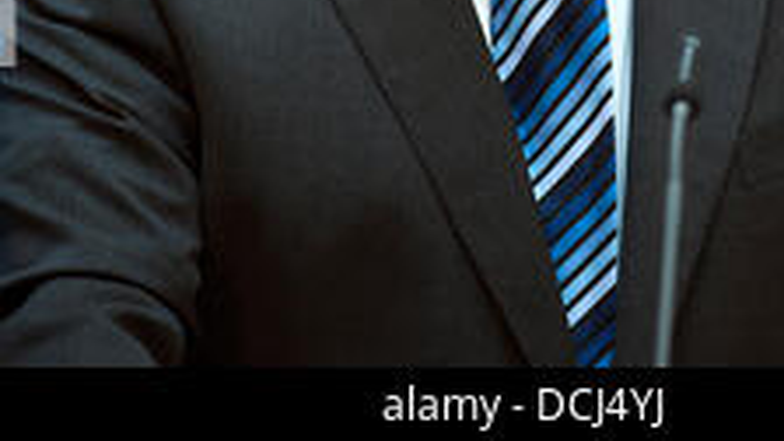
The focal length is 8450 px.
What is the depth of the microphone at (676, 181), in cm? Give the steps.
Opposite edges: (688, 35), (665, 367)
Actual size across the view ≈ 13.4 cm
Size in pixels = √((688 − 665)² + (367 − 35)²) = 333 px
Distance = focal length × actual size ÷ size in pixels = 8450 × 13.4 ÷ 333 = 340.0 cm
